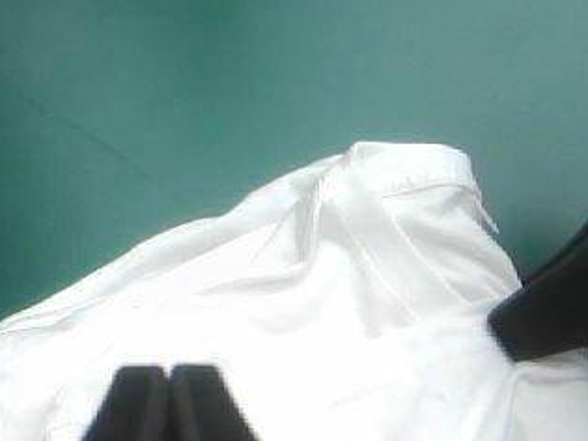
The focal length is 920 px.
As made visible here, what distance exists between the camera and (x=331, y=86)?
18.84 inches

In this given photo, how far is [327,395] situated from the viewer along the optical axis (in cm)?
40.1

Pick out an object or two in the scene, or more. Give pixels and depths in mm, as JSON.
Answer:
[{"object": "T-shirt", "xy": [323, 348], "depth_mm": 411}]

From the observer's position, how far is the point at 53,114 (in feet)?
1.52

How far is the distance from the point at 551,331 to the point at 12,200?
25.0 centimetres

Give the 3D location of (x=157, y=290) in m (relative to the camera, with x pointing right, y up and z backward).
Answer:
(-0.062, -0.032, -0.416)

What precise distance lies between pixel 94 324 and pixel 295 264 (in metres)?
0.10

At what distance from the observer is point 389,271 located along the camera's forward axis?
43.4cm

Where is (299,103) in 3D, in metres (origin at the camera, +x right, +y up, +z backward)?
(0.003, 0.060, -0.473)

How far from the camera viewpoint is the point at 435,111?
18.67 inches

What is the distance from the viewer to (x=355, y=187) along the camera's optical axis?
17.88 inches

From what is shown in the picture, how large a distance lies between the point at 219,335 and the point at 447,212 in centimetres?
12.5

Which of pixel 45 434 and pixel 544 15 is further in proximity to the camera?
pixel 544 15

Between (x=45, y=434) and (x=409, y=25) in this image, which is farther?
(x=409, y=25)

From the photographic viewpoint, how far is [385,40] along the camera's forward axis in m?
0.49

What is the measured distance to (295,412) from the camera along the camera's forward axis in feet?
1.30

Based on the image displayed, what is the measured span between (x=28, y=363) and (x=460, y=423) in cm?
18.2
